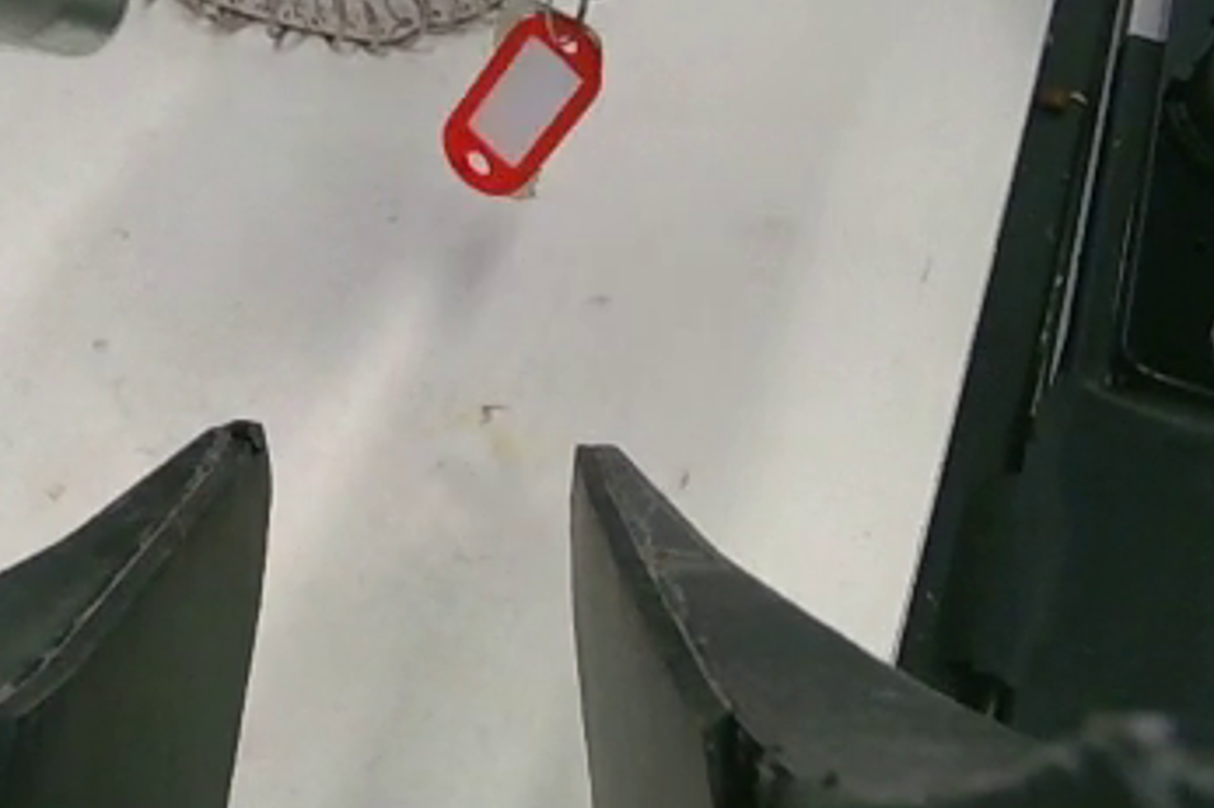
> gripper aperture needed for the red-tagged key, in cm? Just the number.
2.1
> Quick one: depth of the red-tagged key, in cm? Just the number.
28.5
